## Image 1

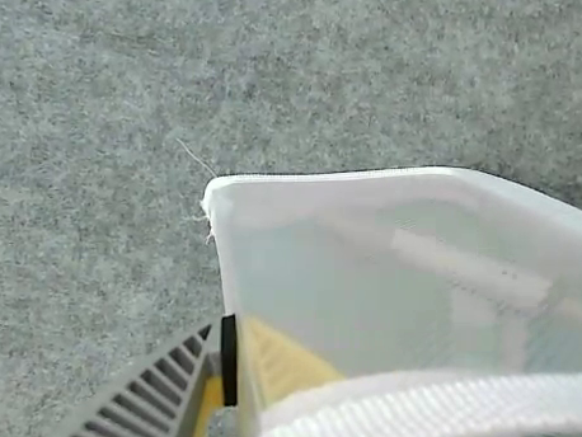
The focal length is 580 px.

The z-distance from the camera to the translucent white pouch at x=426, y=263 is 259mm.
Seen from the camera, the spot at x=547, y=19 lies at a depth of 280mm.
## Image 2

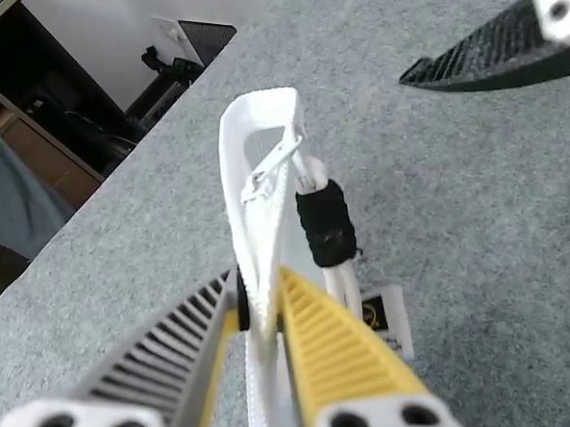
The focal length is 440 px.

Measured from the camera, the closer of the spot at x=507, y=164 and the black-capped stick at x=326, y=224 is the black-capped stick at x=326, y=224.
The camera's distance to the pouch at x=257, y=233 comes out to 137mm.
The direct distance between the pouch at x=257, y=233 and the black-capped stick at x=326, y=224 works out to 37mm.
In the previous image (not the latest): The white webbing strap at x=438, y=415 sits 94mm from the camera.
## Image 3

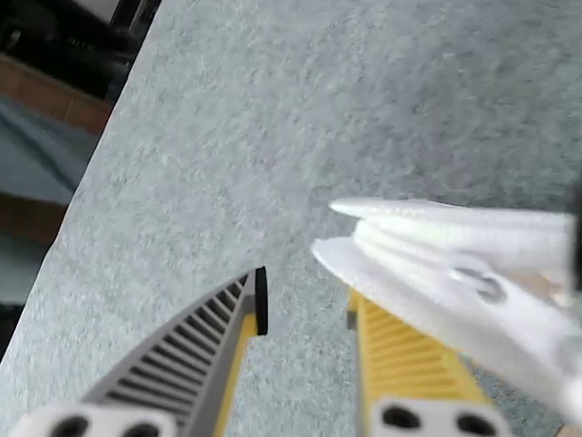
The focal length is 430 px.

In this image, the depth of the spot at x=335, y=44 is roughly 372mm.
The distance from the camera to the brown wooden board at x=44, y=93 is 1211mm.
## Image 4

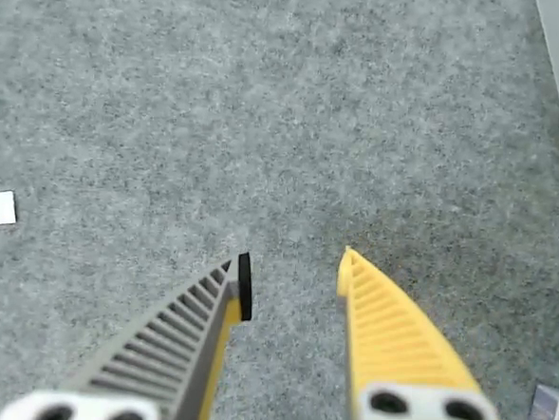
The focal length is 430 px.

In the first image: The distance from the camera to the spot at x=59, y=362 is 263mm.
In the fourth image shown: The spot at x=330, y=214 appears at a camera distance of 189mm.
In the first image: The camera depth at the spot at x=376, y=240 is 260mm.
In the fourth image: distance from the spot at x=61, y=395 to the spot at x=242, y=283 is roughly 57mm
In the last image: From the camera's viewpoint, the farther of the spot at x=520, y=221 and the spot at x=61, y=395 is the spot at x=520, y=221.
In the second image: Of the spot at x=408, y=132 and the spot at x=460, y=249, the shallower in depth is the spot at x=460, y=249.
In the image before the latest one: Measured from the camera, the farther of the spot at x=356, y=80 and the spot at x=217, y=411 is the spot at x=356, y=80.
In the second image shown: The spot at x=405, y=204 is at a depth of 391mm.
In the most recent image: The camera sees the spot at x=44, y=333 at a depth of 188mm.
